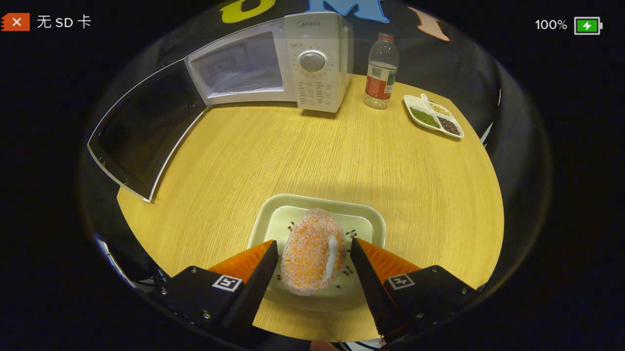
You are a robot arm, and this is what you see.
How far into the scene is the pale square plate @ column 317, row 202, counting from the camera? Answer: about 18.8 centimeters
Determine whether the plastic bottle @ column 382, row 70 is positioned at a distance of less than 40 centimeters from the camera. Answer: yes
Looking at this photo, what's the depth of the microwave @ column 317, row 63? Answer: about 17.6 centimeters
Order pixel column 392, row 199 and the food @ column 312, row 251 by distance to the camera: which is closest? Answer: the food @ column 312, row 251
Quick one: depth of pixel column 373, row 195? Answer: about 19.9 centimeters
